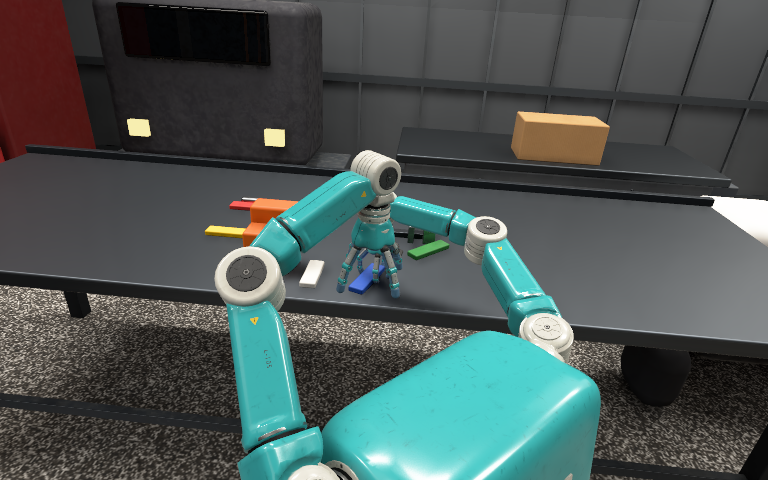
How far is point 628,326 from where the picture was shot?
1.190 m

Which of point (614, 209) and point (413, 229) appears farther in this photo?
point (614, 209)

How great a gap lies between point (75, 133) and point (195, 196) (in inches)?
60.79

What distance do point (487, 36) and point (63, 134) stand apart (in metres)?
2.921

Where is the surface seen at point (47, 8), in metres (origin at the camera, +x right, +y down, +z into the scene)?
(-1.806, -1.243, 2.495)

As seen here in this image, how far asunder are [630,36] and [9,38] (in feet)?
12.655

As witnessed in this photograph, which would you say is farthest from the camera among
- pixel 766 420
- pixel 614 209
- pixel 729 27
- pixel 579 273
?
pixel 729 27

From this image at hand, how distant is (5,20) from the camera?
2254 mm

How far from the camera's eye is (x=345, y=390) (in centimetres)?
210.1

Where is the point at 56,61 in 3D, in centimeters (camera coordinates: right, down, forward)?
(-182.3, -99.3, 258.7)

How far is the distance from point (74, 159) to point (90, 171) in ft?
0.702

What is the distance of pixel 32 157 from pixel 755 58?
4.642 meters

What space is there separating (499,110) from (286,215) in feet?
11.043

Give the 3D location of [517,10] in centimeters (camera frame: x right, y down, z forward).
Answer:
(98.6, -169.4, 343.2)

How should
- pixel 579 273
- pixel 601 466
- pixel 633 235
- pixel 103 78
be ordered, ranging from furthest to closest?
1. pixel 103 78
2. pixel 633 235
3. pixel 601 466
4. pixel 579 273

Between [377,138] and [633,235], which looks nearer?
[633,235]

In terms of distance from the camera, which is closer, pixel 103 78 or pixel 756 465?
pixel 756 465

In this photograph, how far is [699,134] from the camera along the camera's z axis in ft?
12.156

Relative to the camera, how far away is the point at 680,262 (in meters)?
1.522

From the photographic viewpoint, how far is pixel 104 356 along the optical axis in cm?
221.6

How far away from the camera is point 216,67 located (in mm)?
2831

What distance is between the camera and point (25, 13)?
2362 millimetres

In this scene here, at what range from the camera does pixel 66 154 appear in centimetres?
215.9
